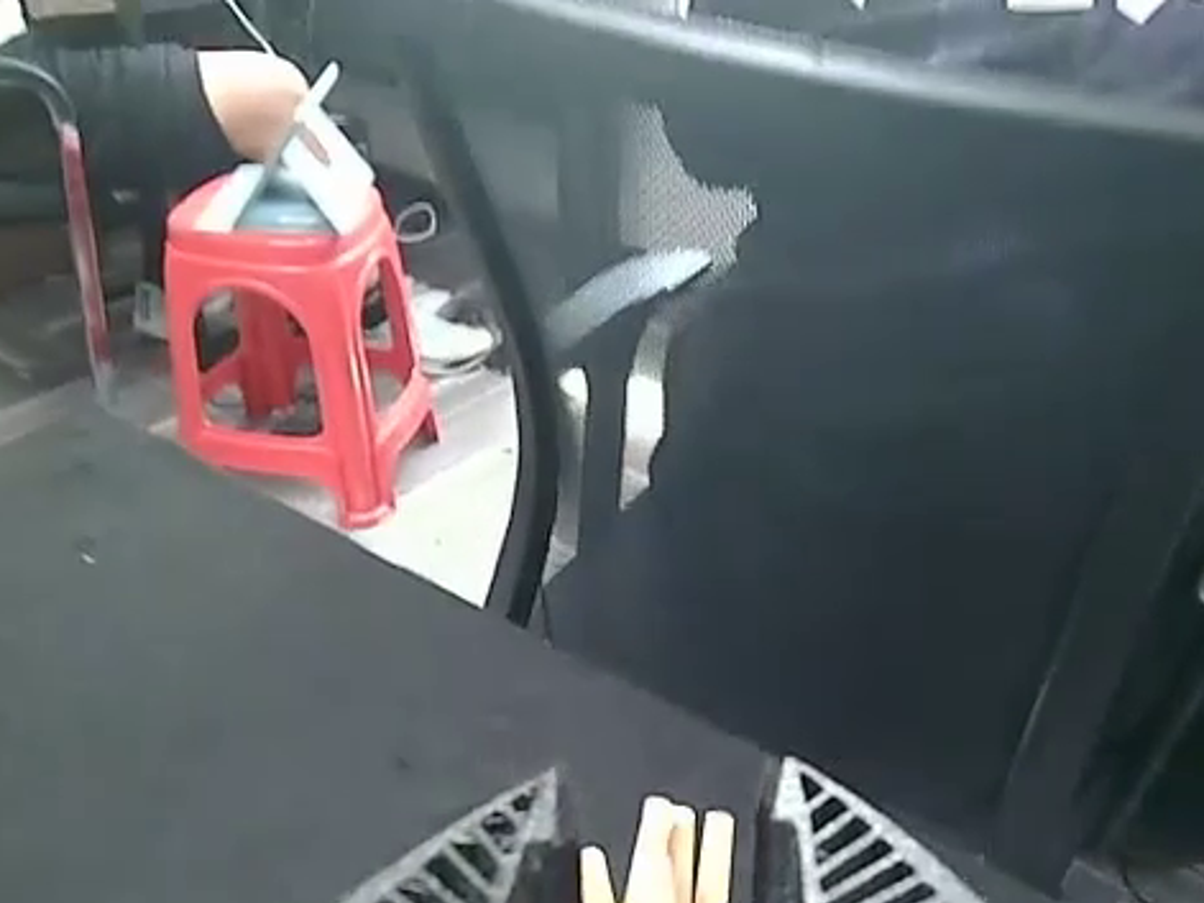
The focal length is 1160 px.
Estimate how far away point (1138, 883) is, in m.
1.093
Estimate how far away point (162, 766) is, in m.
0.419
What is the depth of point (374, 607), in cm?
48.8
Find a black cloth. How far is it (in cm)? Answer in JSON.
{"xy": [162, 714], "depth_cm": 43.8}
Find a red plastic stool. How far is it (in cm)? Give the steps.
Position in the image: (305, 280)
Edges: (172, 366), (413, 339)
Size in pixels = √((413 − 172)² + (366 − 339)²) = 243 px
True size ≈ 26.5 cm
Distance = focal length × true size / size in pixels = 1160 × 26.5 / 243 = 126.5 cm
